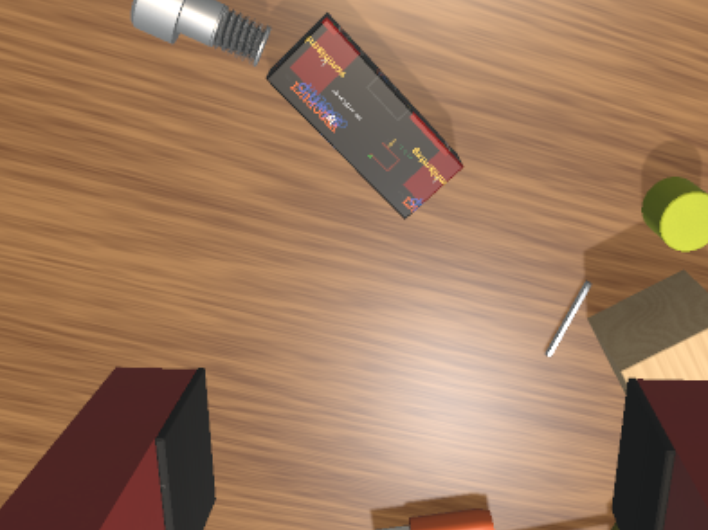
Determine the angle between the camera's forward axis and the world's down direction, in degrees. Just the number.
23
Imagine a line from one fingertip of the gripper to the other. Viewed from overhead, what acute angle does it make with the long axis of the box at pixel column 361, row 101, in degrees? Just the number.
47
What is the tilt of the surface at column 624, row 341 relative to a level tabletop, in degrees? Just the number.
90
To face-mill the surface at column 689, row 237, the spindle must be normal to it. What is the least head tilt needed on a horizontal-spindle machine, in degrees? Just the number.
90
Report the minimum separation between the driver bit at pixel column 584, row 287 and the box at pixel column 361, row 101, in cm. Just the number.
8.2
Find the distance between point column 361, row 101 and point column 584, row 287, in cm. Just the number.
13.0
